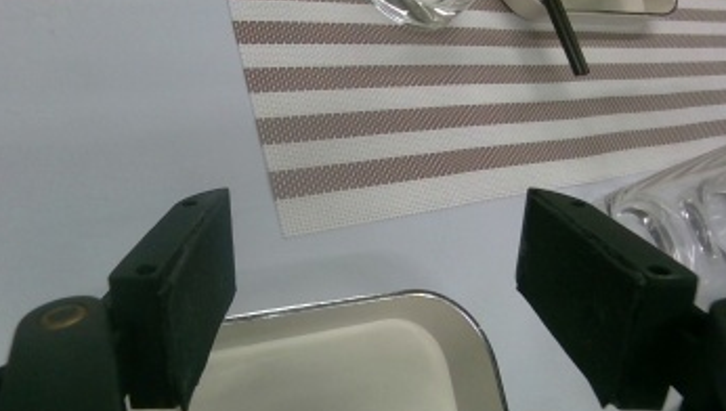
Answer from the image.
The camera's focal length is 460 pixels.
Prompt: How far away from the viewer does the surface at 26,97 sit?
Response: 142 mm

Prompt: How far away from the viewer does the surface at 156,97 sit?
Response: 161 mm

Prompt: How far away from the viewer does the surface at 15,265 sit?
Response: 129 mm

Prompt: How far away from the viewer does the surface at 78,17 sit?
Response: 156 mm

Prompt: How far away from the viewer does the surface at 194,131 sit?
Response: 164 mm

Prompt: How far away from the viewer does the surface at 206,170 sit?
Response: 163 mm

